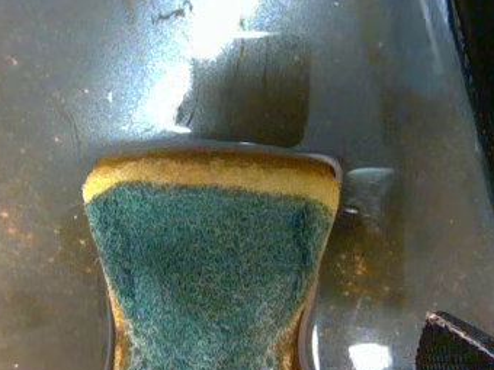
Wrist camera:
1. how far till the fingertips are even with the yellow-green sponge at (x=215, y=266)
1.2 centimetres.
